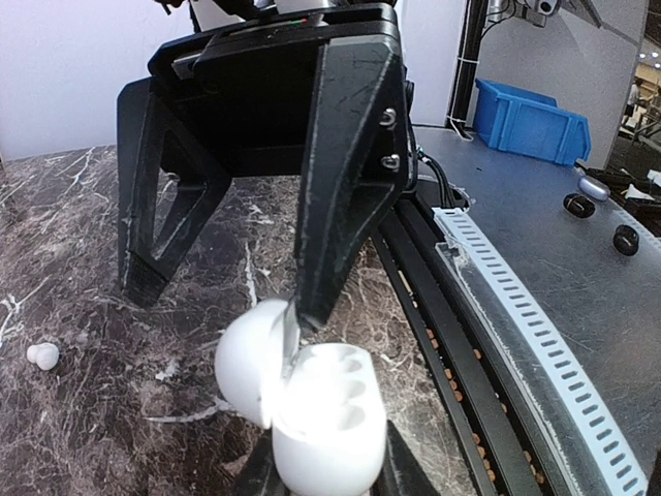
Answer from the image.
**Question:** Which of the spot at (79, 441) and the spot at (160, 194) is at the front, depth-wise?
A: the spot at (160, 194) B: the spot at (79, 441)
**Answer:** B

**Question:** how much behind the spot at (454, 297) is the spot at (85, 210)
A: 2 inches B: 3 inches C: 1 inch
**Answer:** B

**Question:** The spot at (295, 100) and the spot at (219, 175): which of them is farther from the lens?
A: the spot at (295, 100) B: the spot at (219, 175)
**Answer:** B

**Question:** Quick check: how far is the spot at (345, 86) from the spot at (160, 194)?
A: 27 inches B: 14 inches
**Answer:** B

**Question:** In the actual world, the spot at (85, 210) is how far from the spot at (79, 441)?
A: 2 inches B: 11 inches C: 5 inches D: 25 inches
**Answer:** B

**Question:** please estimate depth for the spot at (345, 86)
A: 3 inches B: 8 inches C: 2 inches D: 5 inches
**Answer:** A

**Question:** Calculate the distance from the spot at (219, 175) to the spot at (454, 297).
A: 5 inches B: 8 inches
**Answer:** B

